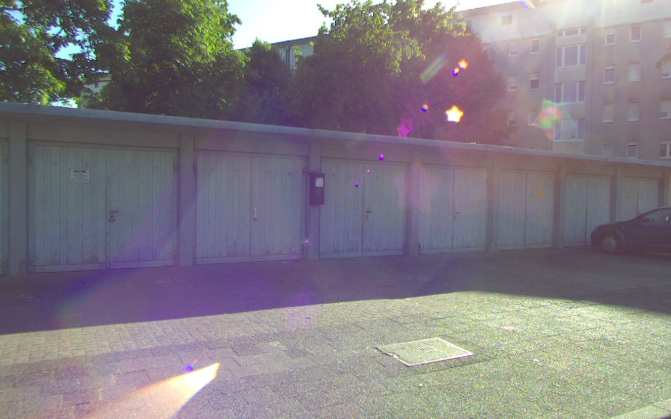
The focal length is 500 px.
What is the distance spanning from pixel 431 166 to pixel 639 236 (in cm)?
623

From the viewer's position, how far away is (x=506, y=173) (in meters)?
14.4

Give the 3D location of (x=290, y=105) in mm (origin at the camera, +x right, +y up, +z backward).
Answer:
(-2234, 5002, -25031)

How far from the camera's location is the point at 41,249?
880 cm

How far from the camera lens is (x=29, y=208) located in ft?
28.5

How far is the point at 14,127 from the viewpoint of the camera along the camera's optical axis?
838 centimetres

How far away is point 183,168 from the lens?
976 centimetres

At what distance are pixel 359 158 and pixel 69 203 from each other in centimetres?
623

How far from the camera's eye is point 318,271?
31.9ft

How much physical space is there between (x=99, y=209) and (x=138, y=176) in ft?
3.02

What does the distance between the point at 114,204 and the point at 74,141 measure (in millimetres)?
1277

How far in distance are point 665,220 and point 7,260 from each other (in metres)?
15.2

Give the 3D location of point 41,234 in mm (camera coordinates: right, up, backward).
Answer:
(-5201, -433, -8792)

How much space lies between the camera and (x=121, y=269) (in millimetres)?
9196

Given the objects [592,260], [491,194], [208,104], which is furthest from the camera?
[208,104]

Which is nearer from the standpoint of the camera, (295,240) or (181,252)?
(181,252)

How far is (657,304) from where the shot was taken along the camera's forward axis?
7.25 m

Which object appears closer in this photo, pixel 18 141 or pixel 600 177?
pixel 18 141

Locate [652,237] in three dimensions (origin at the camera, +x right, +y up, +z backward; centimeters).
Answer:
(856, -72, -1373)

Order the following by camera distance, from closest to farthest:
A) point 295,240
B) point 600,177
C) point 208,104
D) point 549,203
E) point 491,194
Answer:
point 295,240, point 491,194, point 549,203, point 600,177, point 208,104

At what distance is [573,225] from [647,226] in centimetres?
226

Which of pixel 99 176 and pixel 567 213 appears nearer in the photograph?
pixel 99 176

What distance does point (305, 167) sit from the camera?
11.3 m
